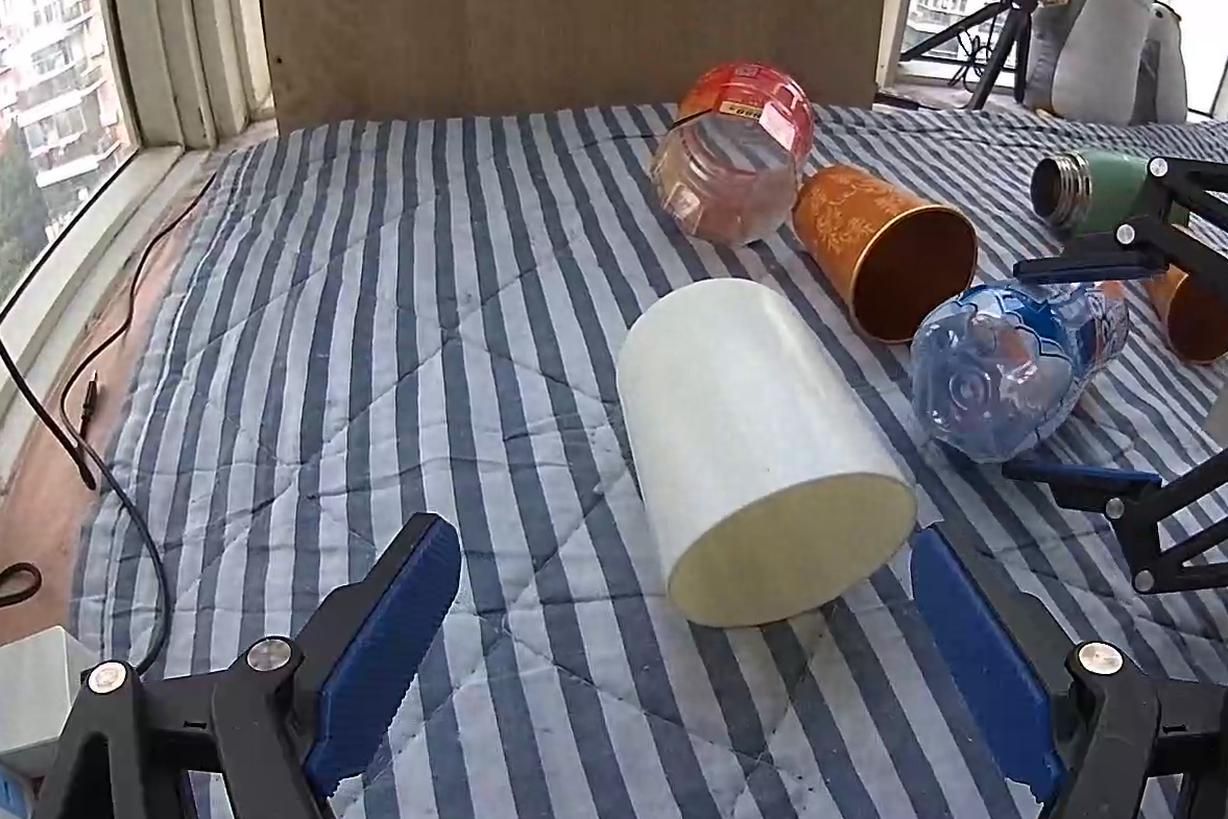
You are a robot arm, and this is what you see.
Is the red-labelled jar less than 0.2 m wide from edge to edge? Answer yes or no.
yes
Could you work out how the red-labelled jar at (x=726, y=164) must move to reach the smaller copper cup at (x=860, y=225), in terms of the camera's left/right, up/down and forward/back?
0.057 m right; 0.042 m down; 0.052 m back
